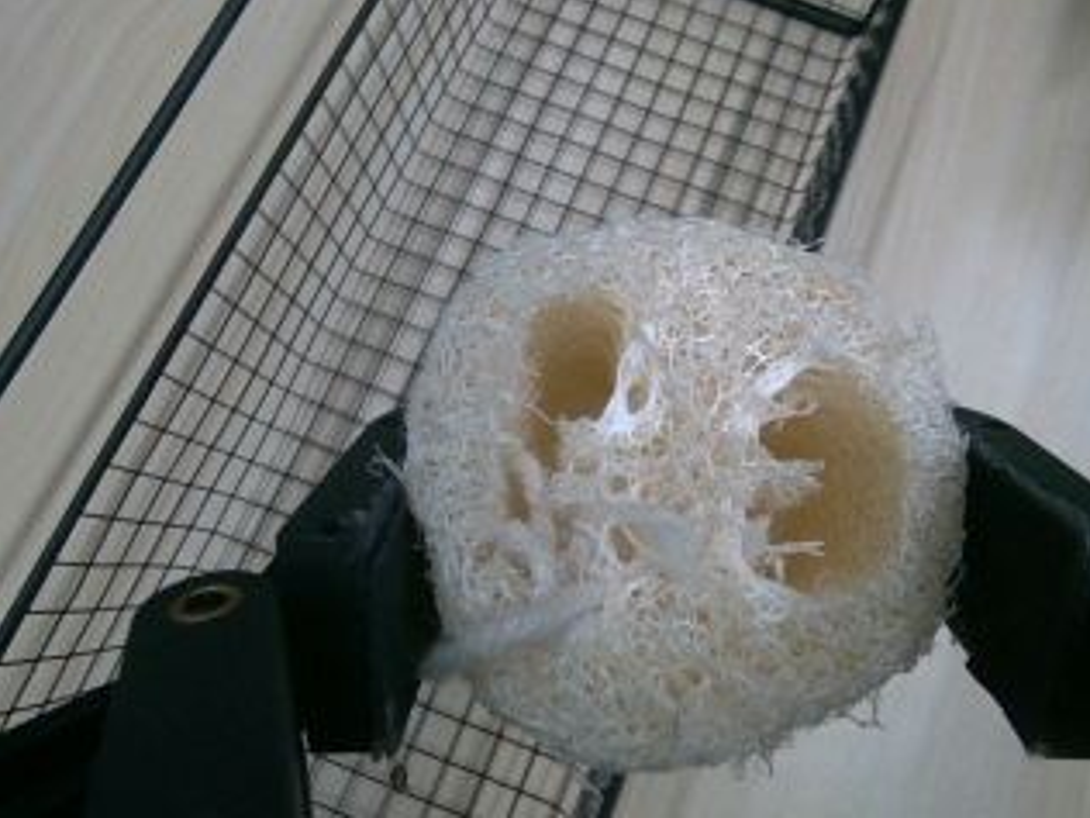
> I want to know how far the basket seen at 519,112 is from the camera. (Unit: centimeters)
29.6 cm.
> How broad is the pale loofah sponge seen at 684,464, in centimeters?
5.0 cm.
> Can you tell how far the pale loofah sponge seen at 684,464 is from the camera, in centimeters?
6.8 cm.
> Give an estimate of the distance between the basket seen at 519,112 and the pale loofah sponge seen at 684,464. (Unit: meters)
0.263 m.
